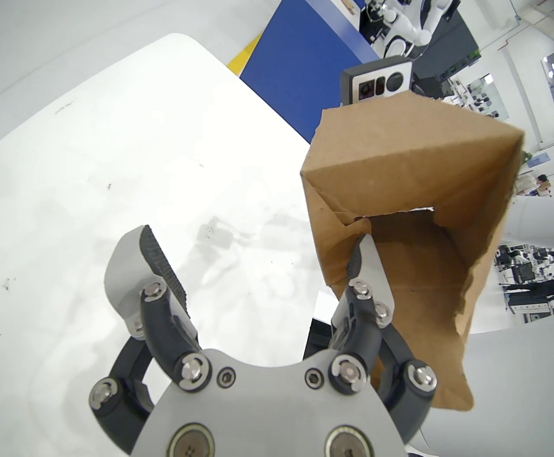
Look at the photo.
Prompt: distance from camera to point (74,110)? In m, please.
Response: 0.30 m.

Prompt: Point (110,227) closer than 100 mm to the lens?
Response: Nope.

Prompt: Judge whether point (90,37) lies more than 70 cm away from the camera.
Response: Yep.

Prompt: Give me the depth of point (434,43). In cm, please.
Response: 330 cm.

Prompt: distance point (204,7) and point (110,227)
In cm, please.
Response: 226 cm.

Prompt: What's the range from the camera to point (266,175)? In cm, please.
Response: 49 cm.

